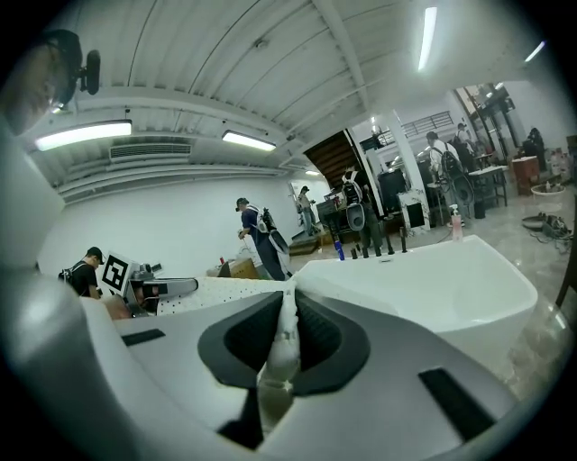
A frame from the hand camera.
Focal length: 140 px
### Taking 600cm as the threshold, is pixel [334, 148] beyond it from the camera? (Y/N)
N

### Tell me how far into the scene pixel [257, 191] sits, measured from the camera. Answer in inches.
Roughly 149in

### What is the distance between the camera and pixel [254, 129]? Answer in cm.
Roughly 220cm

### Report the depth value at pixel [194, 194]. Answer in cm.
Roughly 243cm

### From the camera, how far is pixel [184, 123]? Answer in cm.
Roughly 138cm

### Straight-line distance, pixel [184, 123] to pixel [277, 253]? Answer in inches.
Roughly 97in

